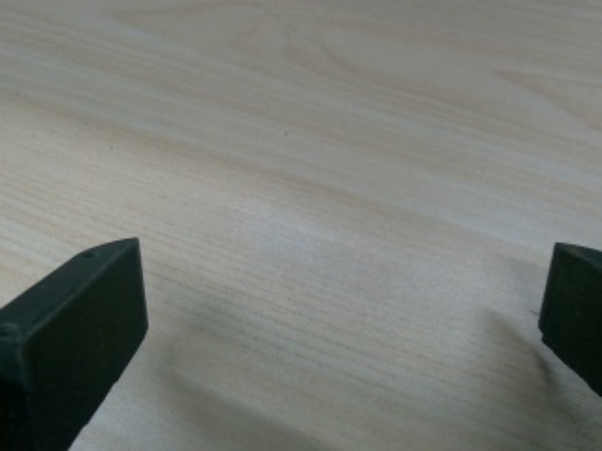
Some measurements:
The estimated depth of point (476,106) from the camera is 0.181 metres.
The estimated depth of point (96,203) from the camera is 0.159 metres.
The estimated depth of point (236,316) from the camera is 0.134 metres.
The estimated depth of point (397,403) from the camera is 0.119 metres.
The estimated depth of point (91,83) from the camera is 0.197 metres.
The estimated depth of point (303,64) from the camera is 0.198 metres.
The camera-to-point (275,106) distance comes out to 0.185 metres.
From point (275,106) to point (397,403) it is 0.131 metres.
